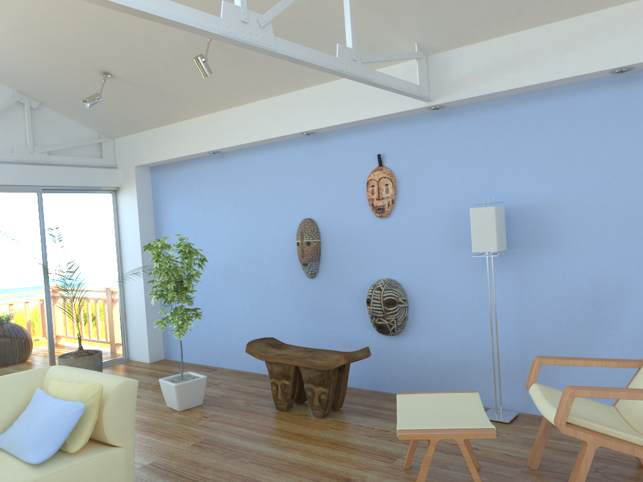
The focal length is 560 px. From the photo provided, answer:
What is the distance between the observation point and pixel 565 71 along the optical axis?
3.40 meters

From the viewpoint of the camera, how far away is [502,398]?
13.0ft

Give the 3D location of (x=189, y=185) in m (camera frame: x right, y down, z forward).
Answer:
(-1.40, -0.59, 5.92)

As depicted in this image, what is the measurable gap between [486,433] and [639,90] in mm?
2282

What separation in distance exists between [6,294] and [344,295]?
3.32 metres

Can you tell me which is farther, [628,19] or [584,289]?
[584,289]

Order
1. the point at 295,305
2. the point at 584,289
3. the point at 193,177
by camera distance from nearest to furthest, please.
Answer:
the point at 584,289 < the point at 295,305 < the point at 193,177

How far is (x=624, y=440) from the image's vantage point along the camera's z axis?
2625 mm

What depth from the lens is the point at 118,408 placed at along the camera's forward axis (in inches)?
114

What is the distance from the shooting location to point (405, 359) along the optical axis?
4.44 metres

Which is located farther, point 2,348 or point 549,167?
point 2,348

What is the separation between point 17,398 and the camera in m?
3.13

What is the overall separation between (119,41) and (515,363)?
3.86 meters

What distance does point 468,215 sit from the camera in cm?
405

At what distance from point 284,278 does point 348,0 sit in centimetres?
268

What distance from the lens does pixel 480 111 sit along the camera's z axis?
3944mm

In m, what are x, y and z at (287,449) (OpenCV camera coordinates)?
(-0.21, 1.32, 3.53)

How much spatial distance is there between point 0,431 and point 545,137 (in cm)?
371

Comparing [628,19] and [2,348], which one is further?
[2,348]

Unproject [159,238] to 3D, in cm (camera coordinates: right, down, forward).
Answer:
(-184, -3, 630)

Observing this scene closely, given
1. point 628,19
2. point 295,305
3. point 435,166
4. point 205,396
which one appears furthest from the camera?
point 295,305

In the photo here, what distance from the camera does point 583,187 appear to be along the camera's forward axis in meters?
3.56

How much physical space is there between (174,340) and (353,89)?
3.53 meters
